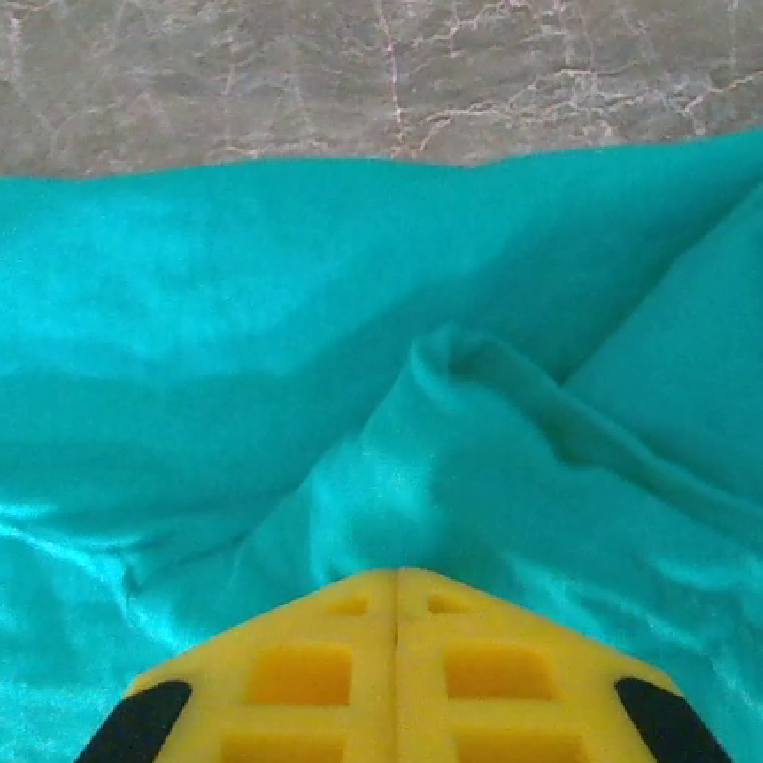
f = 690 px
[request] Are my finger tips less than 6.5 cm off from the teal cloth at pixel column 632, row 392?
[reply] Yes
